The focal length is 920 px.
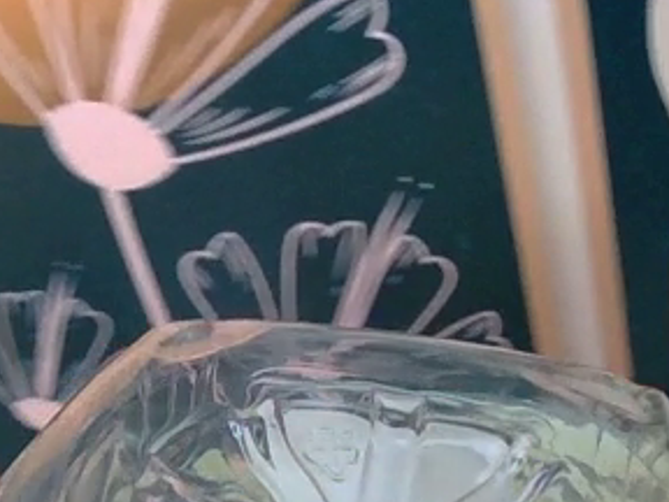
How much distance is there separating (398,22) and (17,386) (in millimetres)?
271

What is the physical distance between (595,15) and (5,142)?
0.863 feet

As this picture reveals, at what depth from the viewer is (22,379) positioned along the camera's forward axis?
0.475 metres

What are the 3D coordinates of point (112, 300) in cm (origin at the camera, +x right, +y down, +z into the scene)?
(-11.0, 2.5, 45.3)

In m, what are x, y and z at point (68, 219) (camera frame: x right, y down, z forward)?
(-0.126, -0.015, 0.434)

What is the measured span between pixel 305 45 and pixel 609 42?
0.127m

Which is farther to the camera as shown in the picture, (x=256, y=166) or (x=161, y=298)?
(x=161, y=298)

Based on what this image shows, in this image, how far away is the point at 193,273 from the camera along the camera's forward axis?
44.4 centimetres

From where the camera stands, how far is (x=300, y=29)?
392 millimetres

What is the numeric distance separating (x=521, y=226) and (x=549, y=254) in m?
0.020

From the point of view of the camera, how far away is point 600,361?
459 millimetres

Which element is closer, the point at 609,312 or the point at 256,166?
the point at 256,166

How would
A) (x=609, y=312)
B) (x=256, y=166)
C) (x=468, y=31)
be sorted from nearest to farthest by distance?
(x=468, y=31) → (x=256, y=166) → (x=609, y=312)

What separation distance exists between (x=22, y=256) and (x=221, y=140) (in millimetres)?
118

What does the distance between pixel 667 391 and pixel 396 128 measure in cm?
19.8

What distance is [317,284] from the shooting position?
446mm

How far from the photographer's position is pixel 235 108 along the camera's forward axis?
40.8 cm

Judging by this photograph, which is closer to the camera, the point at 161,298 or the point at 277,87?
the point at 277,87

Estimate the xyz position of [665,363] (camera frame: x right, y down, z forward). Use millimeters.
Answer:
(165, 57, 459)

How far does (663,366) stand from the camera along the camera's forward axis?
1.507ft

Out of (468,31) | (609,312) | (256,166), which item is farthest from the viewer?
(609,312)

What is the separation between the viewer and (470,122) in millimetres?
408

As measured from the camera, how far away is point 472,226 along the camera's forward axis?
42.9 centimetres
